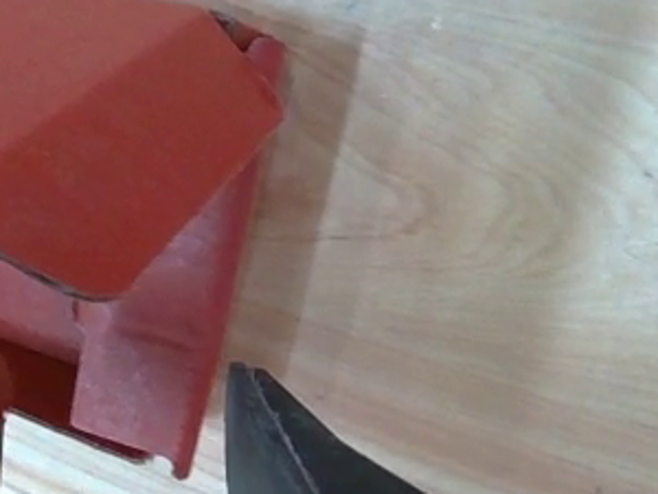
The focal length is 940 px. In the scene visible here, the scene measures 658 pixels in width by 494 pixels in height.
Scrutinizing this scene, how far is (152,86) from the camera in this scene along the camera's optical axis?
13.9 centimetres

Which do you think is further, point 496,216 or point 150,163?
point 496,216

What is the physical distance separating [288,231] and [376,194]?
18 mm

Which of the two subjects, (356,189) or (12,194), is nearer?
(12,194)

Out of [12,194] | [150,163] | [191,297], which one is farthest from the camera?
[191,297]

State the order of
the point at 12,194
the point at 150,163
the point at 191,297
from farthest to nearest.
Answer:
the point at 191,297
the point at 150,163
the point at 12,194

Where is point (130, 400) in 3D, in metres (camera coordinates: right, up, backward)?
(-0.036, -0.028, -0.170)

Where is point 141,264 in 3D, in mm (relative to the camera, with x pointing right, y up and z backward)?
(-24, -2, -118)

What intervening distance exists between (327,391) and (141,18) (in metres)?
0.080

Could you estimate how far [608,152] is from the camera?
0.170m

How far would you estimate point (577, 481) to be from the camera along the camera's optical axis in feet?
0.595

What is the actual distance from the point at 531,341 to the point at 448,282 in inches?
0.69

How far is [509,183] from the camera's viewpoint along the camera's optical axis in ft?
0.573

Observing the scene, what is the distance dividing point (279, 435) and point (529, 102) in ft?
0.280

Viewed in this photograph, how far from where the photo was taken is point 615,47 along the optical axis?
0.548 ft

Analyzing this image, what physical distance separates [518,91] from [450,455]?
6.8 cm

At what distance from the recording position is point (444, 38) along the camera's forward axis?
173mm

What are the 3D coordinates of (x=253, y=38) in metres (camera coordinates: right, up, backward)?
(-0.014, 0.038, -0.175)

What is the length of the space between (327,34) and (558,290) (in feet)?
0.199

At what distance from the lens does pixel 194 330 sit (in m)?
0.168

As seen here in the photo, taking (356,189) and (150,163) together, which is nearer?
(150,163)

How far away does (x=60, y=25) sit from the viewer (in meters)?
0.152

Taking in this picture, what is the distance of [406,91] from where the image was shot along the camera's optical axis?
6.92 inches
